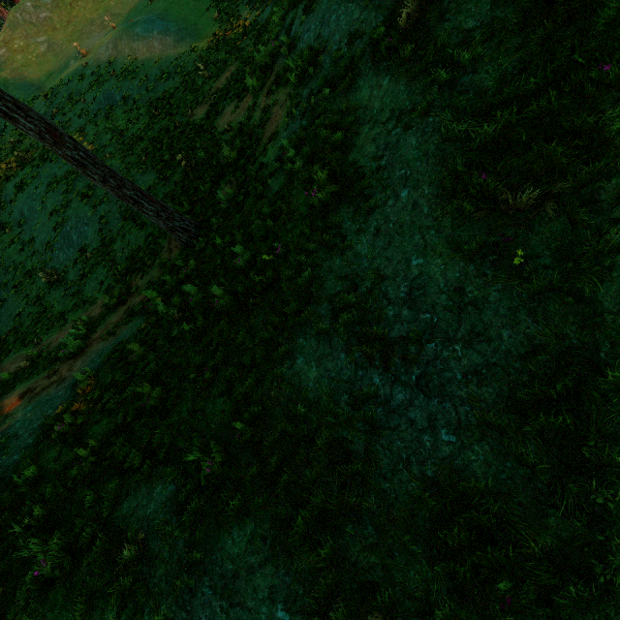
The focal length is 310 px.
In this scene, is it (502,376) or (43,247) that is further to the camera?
(43,247)

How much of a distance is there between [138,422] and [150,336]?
7.01ft

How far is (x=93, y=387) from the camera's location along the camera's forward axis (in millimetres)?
6598

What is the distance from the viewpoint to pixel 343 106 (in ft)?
16.5

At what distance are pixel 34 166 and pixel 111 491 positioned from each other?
20527mm

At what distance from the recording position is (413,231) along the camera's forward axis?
3713mm

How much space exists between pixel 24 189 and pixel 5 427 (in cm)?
1592

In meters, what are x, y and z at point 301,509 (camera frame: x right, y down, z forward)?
(-0.10, 2.34, 3.64)

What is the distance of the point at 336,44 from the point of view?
5.69 meters

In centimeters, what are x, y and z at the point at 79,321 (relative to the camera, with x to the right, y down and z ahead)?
(-794, 38, 1070)

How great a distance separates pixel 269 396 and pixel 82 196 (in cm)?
1604

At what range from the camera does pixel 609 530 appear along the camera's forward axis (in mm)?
2355

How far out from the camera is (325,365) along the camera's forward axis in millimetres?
4105

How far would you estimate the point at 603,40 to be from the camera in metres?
2.69

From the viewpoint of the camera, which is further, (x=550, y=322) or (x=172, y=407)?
(x=172, y=407)

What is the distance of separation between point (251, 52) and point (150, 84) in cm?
756

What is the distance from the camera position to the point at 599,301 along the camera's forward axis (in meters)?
2.54

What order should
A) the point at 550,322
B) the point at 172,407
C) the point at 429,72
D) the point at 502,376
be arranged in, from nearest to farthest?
1. the point at 550,322
2. the point at 502,376
3. the point at 429,72
4. the point at 172,407

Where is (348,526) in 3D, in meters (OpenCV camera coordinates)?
(0.41, 2.34, 3.36)

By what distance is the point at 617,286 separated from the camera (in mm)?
2475

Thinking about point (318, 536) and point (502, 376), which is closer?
point (502, 376)

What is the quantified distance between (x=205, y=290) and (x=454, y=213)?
5177mm

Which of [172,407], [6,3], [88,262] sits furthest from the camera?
[6,3]
